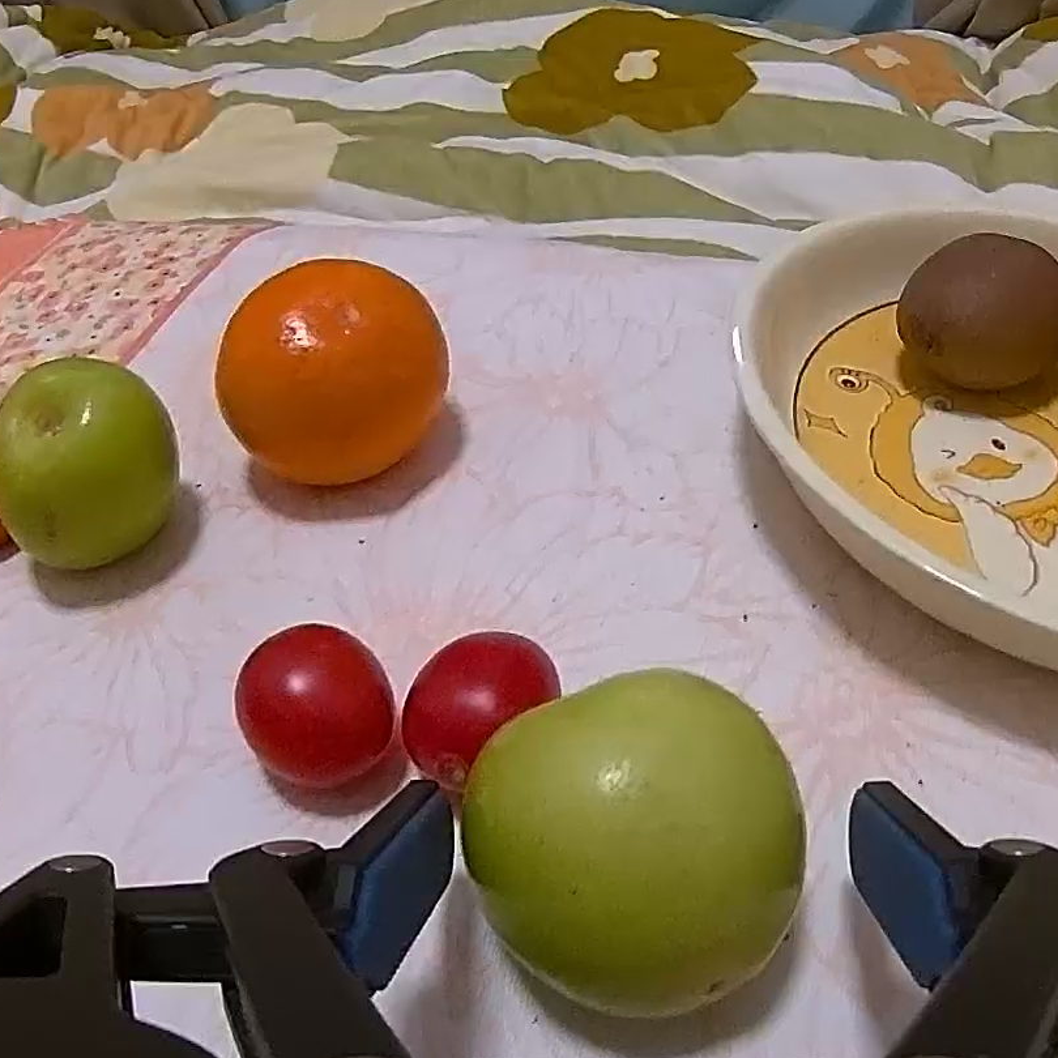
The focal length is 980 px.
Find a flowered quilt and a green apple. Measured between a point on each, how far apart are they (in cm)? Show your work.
Flowered quilt: pixel (422, 105), depth ≈ 89.4 cm
Green apple: pixel (632, 818), depth ≈ 12.0 cm
Difference across the image ≈ 55.5 cm
Depth difference = 89.4 - 12.0 = 77.4 cm
Total distance = √(difference across the image² + depth difference²) = √(55.5² + 77.4²) = 95.2 cm
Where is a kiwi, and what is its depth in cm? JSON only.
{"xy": [989, 311], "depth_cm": 25.7}
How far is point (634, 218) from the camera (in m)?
0.725
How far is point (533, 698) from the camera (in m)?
0.180
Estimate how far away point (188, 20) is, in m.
1.269
